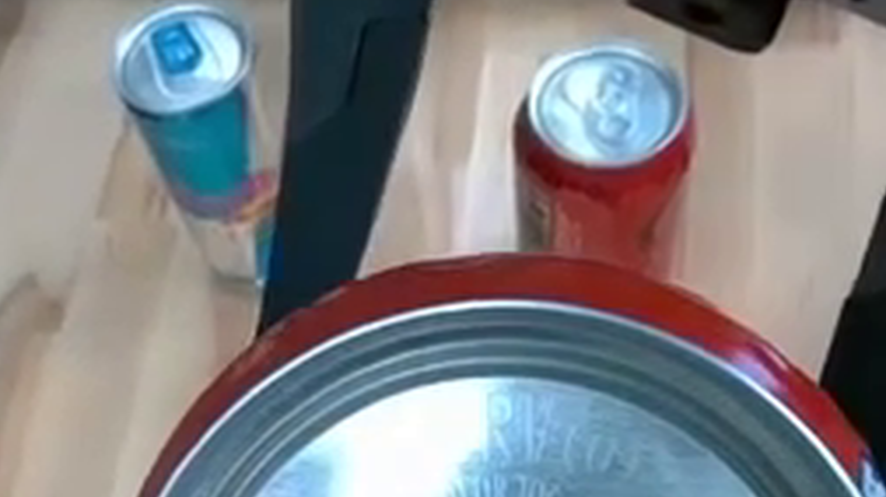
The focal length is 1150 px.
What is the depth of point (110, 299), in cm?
52.8
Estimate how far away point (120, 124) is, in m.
0.572
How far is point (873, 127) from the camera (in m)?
0.527
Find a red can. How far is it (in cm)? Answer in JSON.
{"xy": [607, 124], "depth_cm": 39.4}
